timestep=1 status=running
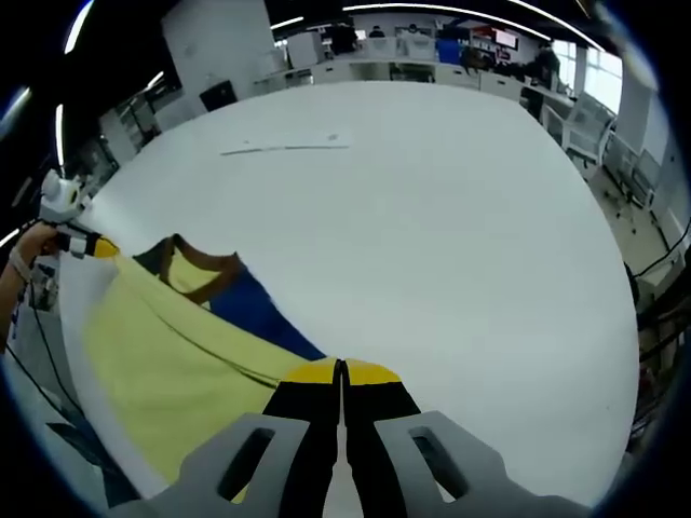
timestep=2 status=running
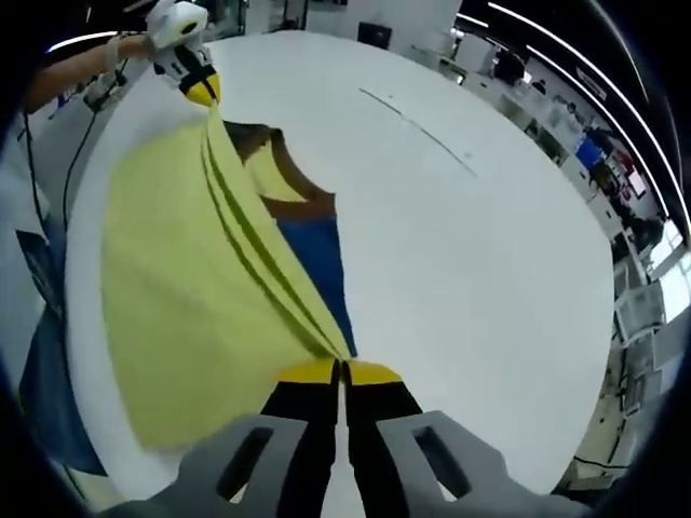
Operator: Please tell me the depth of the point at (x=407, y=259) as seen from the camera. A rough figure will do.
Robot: In this image, the depth of the point at (x=407, y=259) is roughly 188 millimetres.
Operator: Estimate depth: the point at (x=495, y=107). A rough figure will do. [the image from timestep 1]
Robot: The point at (x=495, y=107) appears at a camera distance of 429 millimetres.
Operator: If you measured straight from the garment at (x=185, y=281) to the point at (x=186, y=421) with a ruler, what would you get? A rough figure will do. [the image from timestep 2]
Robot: As the crow flies, the garment at (x=185, y=281) to the point at (x=186, y=421) is 104 millimetres.
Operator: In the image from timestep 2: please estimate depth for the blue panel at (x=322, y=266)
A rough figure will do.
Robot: The distance from the camera to the blue panel at (x=322, y=266) is 167 millimetres.
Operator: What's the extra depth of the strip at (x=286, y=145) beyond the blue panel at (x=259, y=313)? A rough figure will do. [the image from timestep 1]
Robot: The additional distance from the camera to the strip at (x=286, y=145), beyond the blue panel at (x=259, y=313), is 195 millimetres.
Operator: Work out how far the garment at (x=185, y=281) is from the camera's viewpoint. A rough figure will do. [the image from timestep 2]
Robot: In camera coordinates, the garment at (x=185, y=281) has a depth of 140 millimetres.
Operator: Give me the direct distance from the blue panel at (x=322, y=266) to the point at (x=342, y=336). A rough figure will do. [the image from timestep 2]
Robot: A string stretched from the blue panel at (x=322, y=266) to the point at (x=342, y=336) would measure 53 millimetres.
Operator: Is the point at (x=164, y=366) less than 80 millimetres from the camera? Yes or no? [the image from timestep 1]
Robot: no
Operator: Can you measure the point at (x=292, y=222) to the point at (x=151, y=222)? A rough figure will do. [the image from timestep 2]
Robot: The distance of the point at (x=292, y=222) from the point at (x=151, y=222) is about 141 millimetres.
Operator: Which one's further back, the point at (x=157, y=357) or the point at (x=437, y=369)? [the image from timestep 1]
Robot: Out of the point at (x=157, y=357) and the point at (x=437, y=369), the one further from the camera is the point at (x=157, y=357).
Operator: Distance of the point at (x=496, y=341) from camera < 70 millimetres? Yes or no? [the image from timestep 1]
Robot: no
